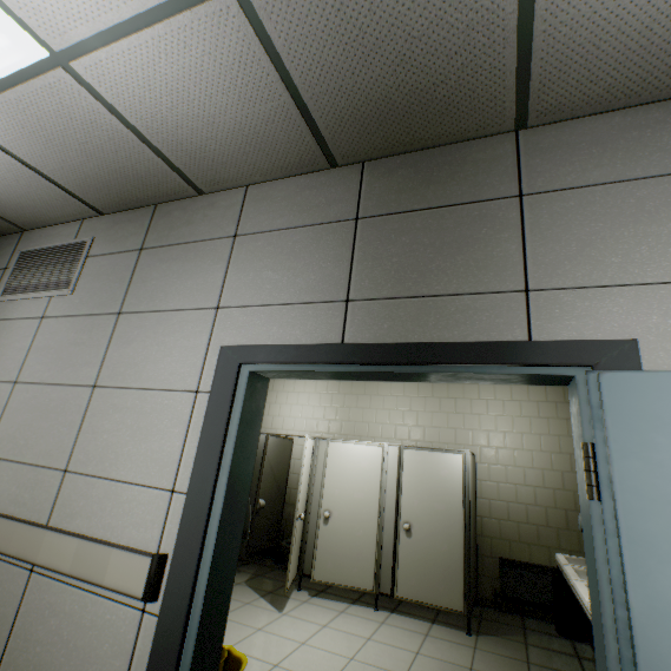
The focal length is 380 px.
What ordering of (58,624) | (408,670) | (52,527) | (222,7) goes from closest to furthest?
(222,7), (58,624), (52,527), (408,670)

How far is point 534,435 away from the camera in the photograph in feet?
18.7

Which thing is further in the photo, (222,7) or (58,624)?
(58,624)

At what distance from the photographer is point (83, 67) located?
1786 mm

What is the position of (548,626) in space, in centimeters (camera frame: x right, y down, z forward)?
(269, 364, 480)

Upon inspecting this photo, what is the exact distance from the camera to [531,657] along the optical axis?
3935 mm

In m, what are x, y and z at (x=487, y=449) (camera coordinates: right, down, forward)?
(2.39, 1.78, 5.90)

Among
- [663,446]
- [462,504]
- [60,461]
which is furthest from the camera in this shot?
[462,504]

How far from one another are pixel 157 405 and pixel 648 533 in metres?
2.18

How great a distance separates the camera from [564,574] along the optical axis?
3.41 metres

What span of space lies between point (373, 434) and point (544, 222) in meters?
5.55

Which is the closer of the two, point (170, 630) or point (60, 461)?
point (170, 630)

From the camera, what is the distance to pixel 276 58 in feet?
5.34

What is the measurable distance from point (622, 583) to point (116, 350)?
2.67 metres

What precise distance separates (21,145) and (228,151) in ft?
4.37

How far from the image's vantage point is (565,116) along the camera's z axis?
5.55ft

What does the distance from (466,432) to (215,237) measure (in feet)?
16.9

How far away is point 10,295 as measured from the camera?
10.3 ft

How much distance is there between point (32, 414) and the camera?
2.54m

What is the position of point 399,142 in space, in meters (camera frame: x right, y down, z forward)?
(0.34, -1.03, 1.96)

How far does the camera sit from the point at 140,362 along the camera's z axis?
91.0 inches

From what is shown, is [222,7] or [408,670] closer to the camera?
[222,7]

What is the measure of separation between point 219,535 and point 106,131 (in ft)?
7.39
